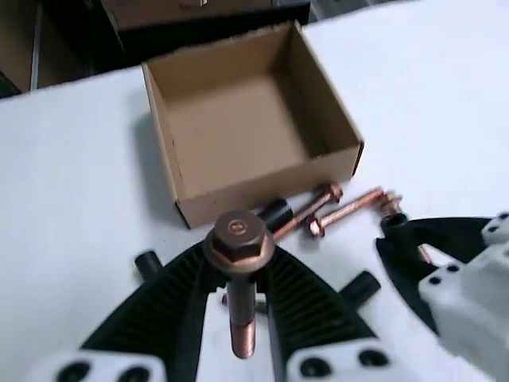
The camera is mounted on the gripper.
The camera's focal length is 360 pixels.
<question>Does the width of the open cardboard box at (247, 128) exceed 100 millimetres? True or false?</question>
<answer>true</answer>
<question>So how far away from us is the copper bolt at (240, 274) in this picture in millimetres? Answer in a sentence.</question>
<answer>Its depth is about 116 millimetres.</answer>
